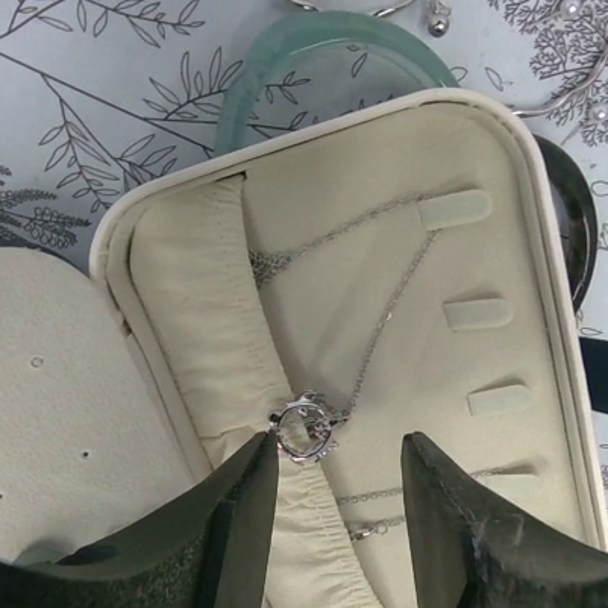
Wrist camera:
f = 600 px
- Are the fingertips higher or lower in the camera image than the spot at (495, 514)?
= higher
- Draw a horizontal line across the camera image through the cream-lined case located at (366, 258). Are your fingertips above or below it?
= below
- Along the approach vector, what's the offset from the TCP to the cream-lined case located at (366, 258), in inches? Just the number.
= 1.4
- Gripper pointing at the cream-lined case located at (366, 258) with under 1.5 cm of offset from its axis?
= nope
